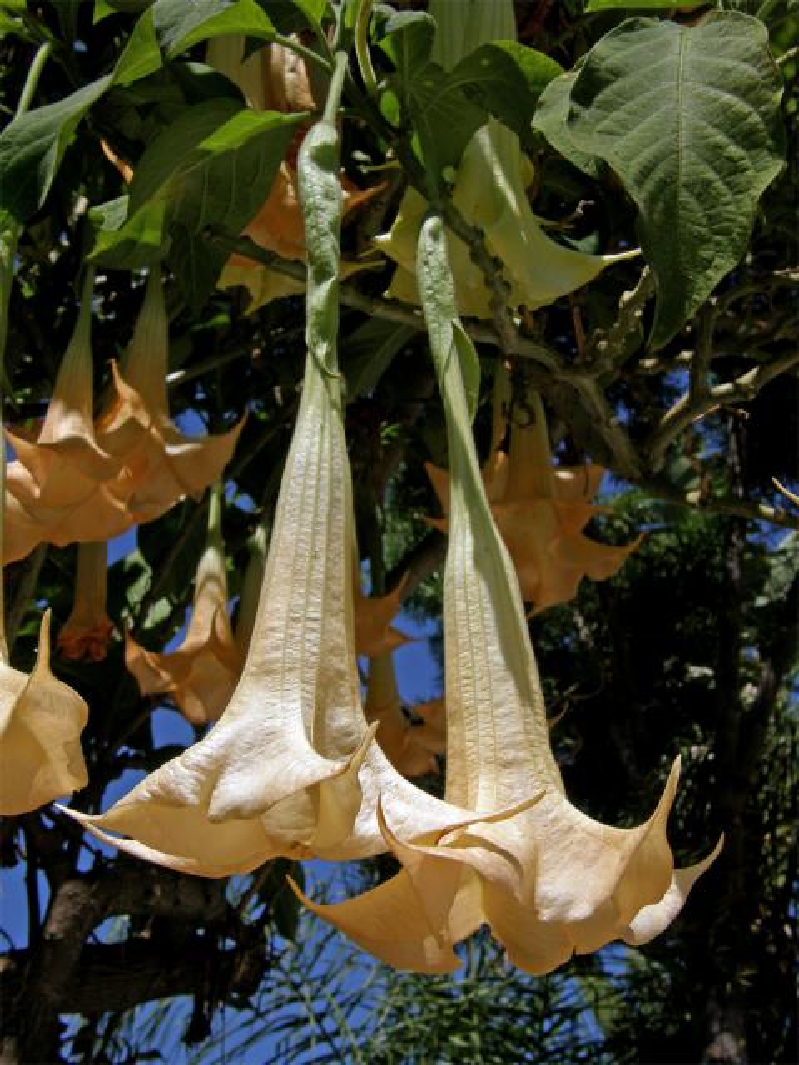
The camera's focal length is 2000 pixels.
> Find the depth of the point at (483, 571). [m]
Around 0.783 m.
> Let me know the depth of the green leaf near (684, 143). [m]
Around 0.804 m.
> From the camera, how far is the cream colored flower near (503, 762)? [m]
Around 0.751 m.
